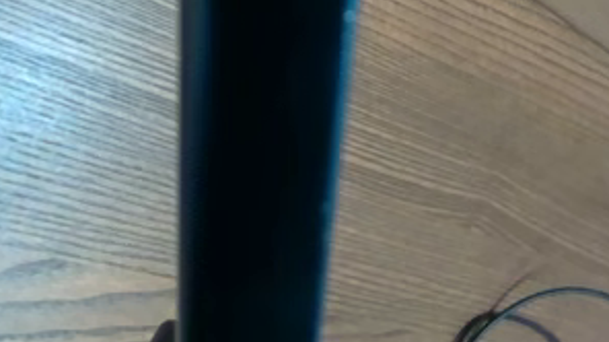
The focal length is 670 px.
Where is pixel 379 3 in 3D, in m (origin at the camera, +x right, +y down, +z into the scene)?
(0.045, -0.104, 0.418)

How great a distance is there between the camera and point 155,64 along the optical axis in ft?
1.08

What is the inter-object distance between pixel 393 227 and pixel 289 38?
41.5cm

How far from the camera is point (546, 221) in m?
0.56

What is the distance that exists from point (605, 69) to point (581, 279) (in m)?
0.18

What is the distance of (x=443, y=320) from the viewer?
0.50 m

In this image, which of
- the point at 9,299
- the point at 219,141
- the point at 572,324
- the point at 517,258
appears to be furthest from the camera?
the point at 572,324

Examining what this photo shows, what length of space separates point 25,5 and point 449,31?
0.28 meters

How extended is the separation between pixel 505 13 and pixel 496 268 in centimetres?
18.9

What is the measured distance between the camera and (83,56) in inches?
12.02

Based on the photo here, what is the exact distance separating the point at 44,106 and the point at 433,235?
0.29 meters

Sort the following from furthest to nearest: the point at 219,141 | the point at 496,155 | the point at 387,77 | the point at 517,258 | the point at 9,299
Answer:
the point at 517,258, the point at 496,155, the point at 387,77, the point at 9,299, the point at 219,141

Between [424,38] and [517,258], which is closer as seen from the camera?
[424,38]

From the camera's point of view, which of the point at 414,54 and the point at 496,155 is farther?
the point at 496,155

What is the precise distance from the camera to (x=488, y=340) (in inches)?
21.24

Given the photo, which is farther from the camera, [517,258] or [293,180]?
[517,258]

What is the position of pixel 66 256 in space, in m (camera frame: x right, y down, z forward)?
(-0.116, 0.042, 0.316)

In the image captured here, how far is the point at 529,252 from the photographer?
55.6cm

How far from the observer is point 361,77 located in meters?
0.42

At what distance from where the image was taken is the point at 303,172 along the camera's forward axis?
5.2 centimetres

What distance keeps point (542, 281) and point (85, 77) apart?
41.6 centimetres

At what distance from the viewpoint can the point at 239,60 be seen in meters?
0.05

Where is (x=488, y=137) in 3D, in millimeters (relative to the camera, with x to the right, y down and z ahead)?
(130, -26, 504)
